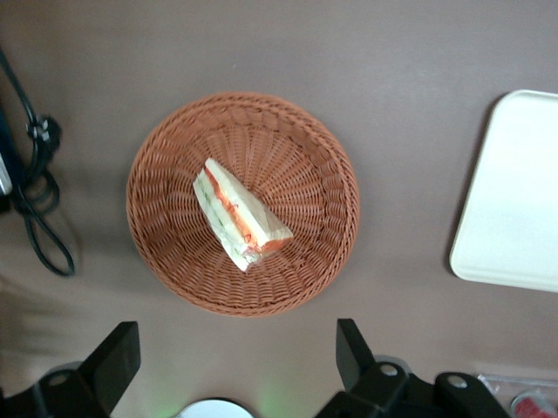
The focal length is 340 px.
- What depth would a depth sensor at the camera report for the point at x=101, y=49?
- 0.423 metres
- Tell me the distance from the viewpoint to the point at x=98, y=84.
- 0.435 metres
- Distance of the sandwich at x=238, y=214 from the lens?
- 0.379 metres
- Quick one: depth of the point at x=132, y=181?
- 0.413 metres
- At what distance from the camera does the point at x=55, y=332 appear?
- 0.540 metres
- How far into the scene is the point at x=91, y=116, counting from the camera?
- 0.446 metres
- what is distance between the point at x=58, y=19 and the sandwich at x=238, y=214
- 0.332 metres
